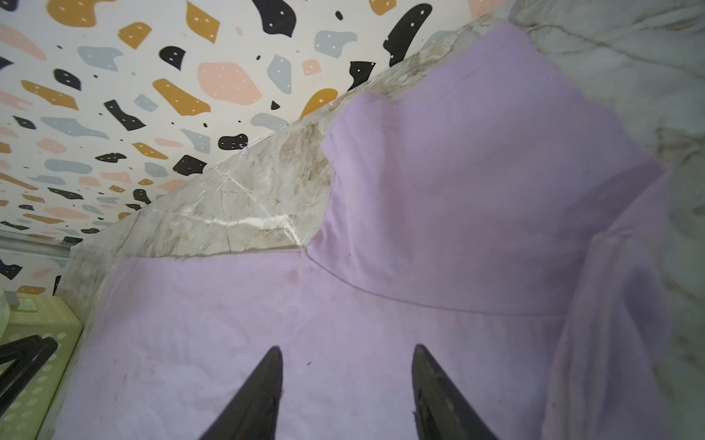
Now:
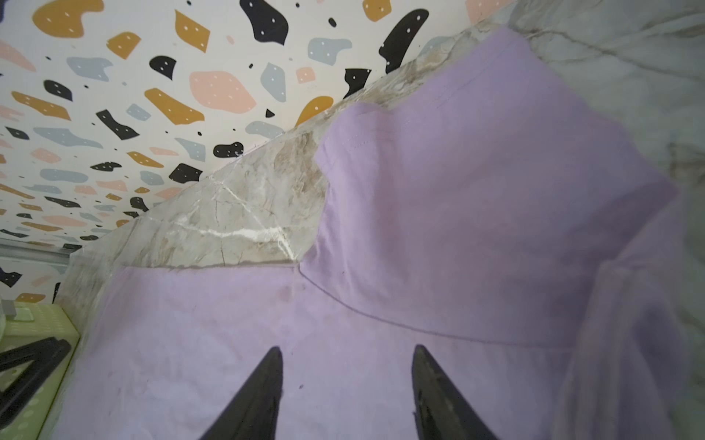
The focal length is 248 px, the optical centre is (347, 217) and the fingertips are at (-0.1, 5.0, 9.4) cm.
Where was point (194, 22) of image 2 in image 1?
[205, 13]
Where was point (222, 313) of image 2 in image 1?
[229, 298]
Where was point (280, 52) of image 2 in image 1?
[287, 44]
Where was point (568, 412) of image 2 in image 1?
[562, 370]
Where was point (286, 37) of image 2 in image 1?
[294, 29]
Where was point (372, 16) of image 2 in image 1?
[377, 10]
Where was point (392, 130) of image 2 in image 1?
[396, 119]
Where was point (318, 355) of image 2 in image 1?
[325, 333]
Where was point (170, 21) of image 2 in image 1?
[182, 11]
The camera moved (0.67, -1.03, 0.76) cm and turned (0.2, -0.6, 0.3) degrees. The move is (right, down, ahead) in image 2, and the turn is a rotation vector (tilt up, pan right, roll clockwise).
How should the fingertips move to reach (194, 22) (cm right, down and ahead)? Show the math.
Same point in image 1: (205, 13)
Lens distortion: small
Without the rotation = (205, 13) rotated by (-0.2, 0.6, -0.3) degrees = (208, 16)
Disparity in x = 208 − 194 = 14 px
Pixels from centre = 208 − 347 = -139 px
Depth = (focal length × move right − pixels from centre × move ahead) / disparity = (248 × 0.67 − (-139) × 0.76) / 14 = (166.16 − (-105.64)) / 14 = 271.8 / 14 = 19.4 cm
Right of the camera ≈ -11.9 cm
Down from the camera ≈ -14.4 cm
From the fingertips = (right, down, depth) − fingertips = (-11.9, -14.4, 19.4) − (-0.1, 5.0, 9.4) = (-11.8, -19.4, 10.0) cm
Between the fingers? no
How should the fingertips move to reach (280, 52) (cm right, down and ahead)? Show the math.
Same point in image 1: (287, 44)
Lens distortion: small
Without the rotation = (287, 44) rotated by (-0.2, 0.6, -0.3) degrees = (289, 46)
Disparity in x = 289 − 280 = 9 px, too small to triangulate
Estimated depth ≈ 22.6 cm
Right of the camera ≈ -6.1 cm
Down from the camera ≈ -14.2 cm
From the fingertips = (right, down, depth) − fingertips = (-6.1, -14.2, 22.6) − (-0.1, 5.0, 9.4) = (-6.0, -19.2, 13.2) cm
Between the fingers? no
